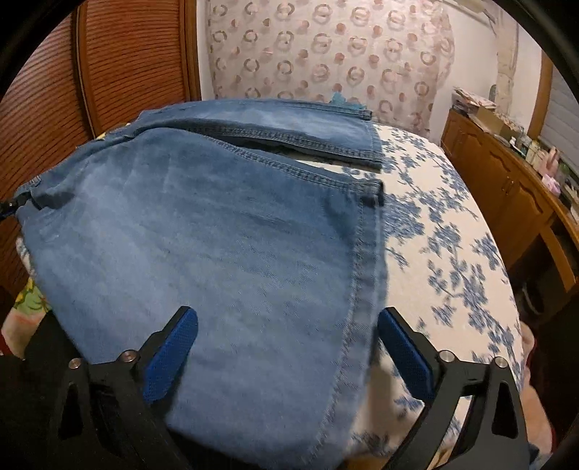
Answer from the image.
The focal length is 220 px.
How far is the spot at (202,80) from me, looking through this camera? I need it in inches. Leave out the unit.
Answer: 65.6
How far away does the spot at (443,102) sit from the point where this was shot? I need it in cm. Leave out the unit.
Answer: 142.4
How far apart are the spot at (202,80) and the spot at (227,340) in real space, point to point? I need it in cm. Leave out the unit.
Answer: 241.6
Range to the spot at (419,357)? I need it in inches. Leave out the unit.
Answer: 2.7
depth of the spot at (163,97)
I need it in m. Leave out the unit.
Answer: 0.888
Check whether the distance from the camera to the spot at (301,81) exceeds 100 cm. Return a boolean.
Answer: True
